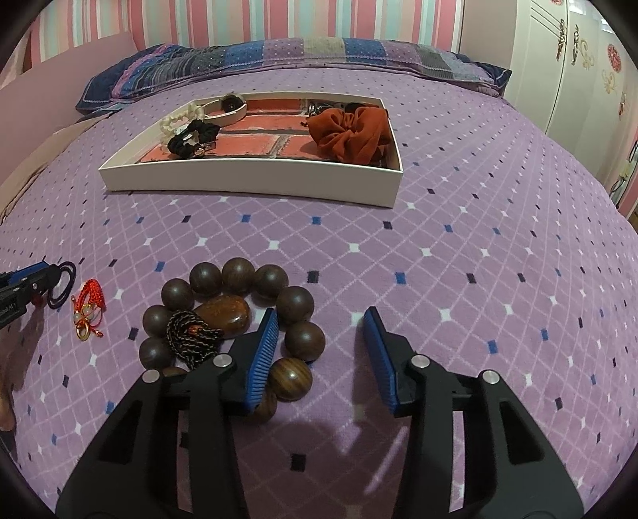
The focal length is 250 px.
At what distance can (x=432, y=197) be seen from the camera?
203mm

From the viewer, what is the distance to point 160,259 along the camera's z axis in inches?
5.90

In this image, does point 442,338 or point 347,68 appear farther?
point 347,68

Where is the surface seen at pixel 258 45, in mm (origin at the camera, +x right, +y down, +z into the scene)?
(-240, -839, 707)

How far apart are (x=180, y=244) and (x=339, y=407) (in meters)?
0.15

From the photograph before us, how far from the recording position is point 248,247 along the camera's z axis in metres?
0.16

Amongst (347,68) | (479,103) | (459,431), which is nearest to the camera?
(459,431)

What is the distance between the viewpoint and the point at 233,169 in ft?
0.59

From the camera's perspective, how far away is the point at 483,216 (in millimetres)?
187

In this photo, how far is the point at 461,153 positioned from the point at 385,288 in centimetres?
25.5

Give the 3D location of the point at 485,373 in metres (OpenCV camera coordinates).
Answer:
(0.055, 0.039, 0.060)

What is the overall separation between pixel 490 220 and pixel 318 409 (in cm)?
20.7

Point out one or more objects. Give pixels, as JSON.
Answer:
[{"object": "wall", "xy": [279, 19]}]

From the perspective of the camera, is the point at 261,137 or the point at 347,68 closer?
the point at 261,137

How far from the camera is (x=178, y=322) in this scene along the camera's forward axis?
0.10 m

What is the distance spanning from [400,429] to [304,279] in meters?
0.10

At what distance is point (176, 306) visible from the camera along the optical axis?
114mm

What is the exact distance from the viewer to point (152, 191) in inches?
8.17
